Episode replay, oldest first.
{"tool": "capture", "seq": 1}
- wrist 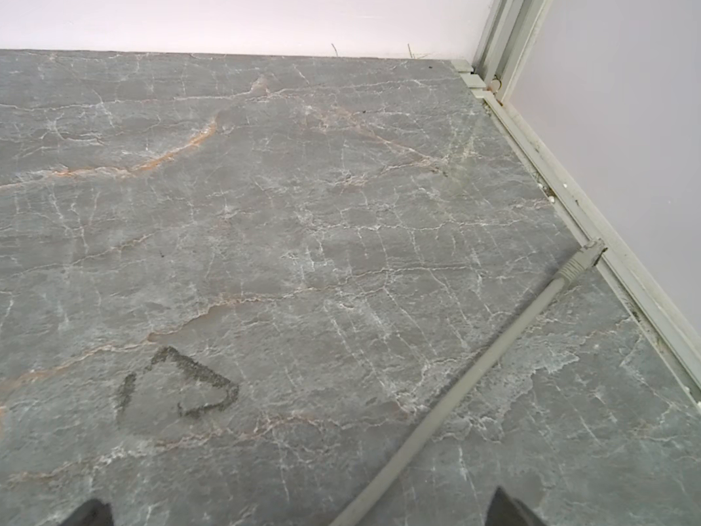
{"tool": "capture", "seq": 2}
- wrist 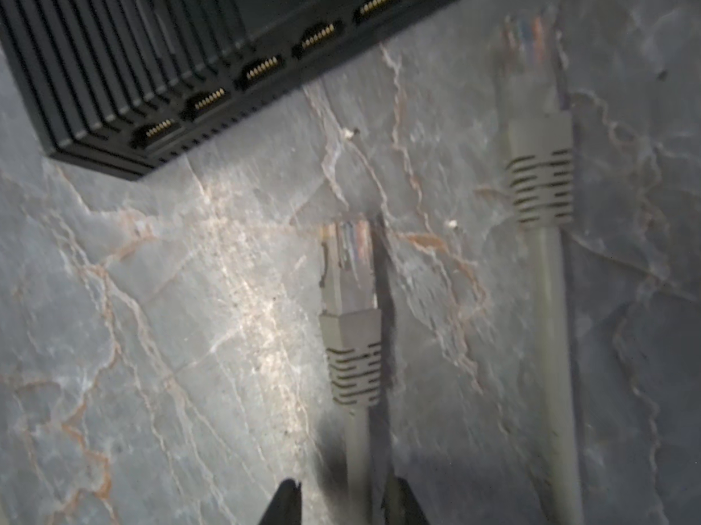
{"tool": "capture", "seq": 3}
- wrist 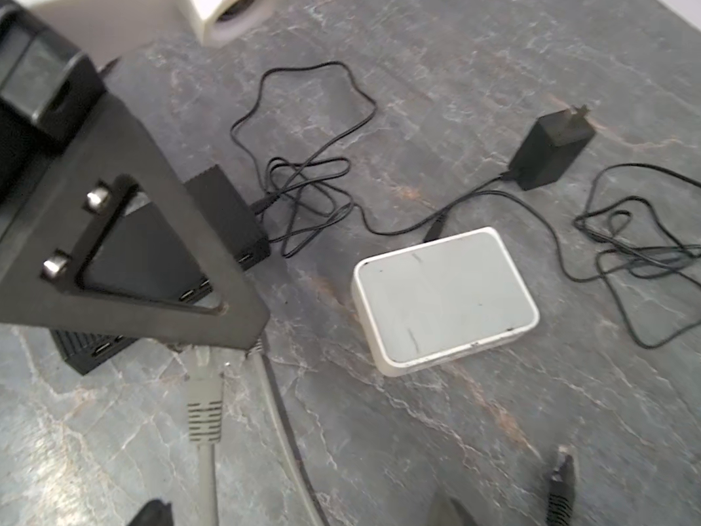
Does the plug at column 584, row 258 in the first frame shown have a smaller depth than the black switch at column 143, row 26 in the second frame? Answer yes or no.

No

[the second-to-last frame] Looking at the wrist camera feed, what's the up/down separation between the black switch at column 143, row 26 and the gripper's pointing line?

Up: 9.6 cm

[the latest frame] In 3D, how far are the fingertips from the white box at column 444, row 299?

Approximately 20.6 cm

